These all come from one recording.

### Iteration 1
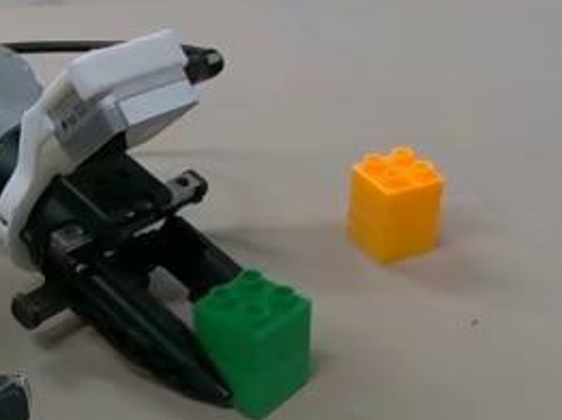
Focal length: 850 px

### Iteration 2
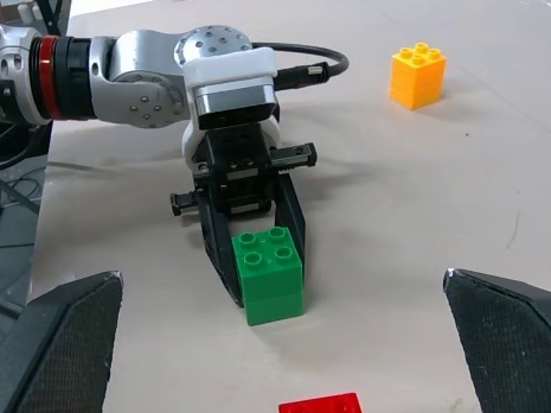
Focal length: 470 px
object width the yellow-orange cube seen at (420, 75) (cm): 4
